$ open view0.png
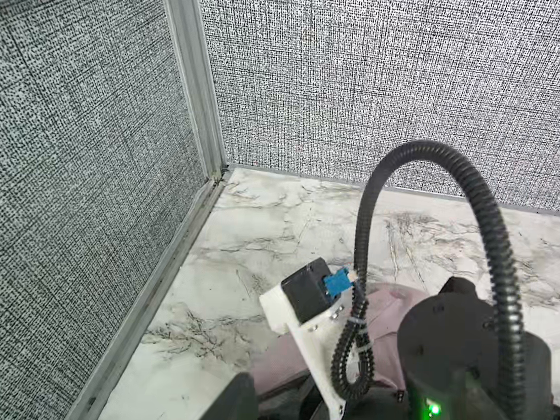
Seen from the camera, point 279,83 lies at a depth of 65.2 centimeters.
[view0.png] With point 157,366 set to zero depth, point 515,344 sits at -37.8 centimeters.
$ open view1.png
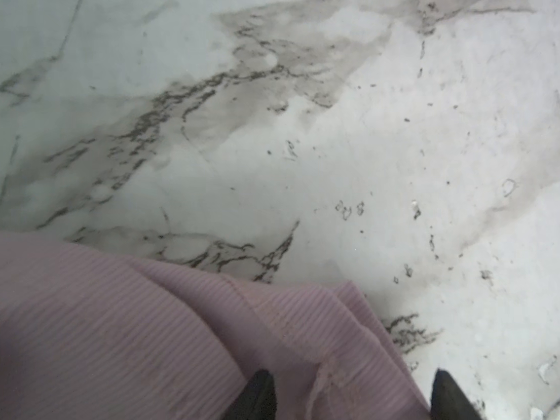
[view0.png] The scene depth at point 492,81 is 53.4 centimeters.
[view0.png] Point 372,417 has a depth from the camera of 21.3 centimeters.
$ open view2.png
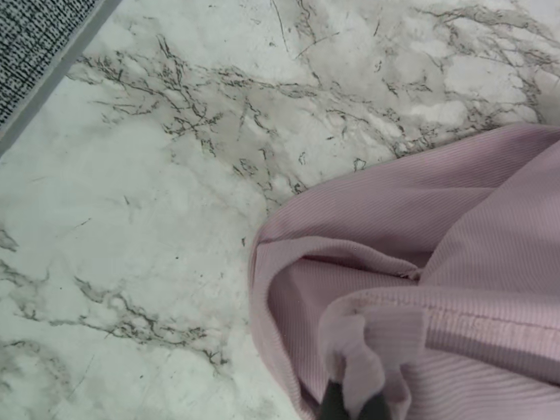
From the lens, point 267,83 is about 24.0 centimeters away.
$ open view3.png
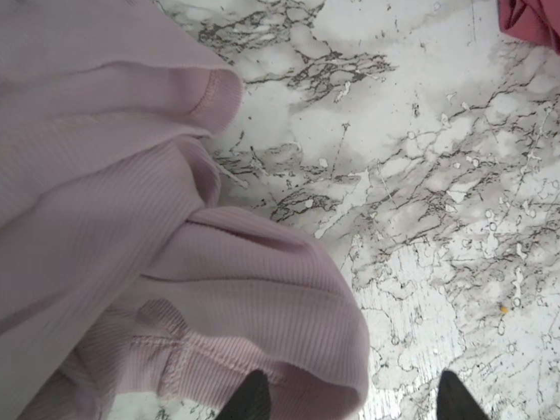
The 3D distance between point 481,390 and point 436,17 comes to 22.4 centimeters.
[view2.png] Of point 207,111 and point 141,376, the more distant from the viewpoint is point 207,111.
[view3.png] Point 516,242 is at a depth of 19.5 centimeters.
